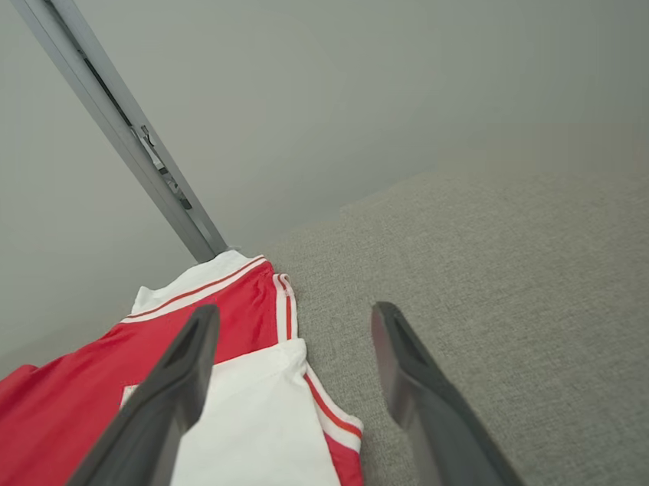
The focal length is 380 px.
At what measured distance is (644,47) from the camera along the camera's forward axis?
614mm

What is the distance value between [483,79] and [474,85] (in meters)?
0.015

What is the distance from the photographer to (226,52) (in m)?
0.561

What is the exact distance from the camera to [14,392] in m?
0.306

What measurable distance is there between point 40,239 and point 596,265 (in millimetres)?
828

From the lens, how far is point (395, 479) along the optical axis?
16.6cm

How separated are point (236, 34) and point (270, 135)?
0.514ft

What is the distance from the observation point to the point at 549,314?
0.210 metres

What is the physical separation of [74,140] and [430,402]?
70.7cm

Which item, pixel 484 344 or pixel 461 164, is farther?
pixel 461 164

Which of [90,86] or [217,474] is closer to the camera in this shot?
[217,474]

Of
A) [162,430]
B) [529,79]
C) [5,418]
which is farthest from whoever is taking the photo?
[529,79]

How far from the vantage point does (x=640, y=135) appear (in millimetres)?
325

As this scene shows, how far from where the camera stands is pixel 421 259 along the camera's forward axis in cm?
28.0

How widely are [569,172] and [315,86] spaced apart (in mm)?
403

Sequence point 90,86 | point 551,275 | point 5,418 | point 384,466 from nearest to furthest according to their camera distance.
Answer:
point 384,466 < point 551,275 < point 5,418 < point 90,86

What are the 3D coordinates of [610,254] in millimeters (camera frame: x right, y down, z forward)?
(165, 7, 231)

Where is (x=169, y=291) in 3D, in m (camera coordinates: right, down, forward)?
(-0.165, 0.052, 0.390)

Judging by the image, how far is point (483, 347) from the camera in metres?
0.205

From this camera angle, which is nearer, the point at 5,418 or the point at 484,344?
the point at 484,344

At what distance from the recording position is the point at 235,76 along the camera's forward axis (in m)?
0.581

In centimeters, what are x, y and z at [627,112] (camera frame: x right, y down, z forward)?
(50.6, -21.8, 66.8)

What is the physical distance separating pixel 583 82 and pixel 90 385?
2.581 ft
